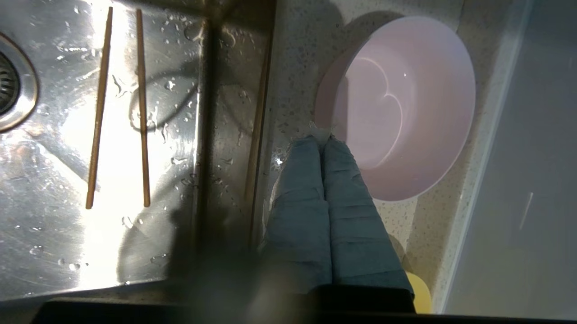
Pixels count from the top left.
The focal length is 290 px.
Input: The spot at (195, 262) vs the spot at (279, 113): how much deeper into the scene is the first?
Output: 230 millimeters
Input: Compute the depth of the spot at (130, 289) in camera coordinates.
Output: 423 millimeters
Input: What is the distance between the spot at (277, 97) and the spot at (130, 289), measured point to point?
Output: 385 millimeters
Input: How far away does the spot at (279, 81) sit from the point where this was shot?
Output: 213 millimeters
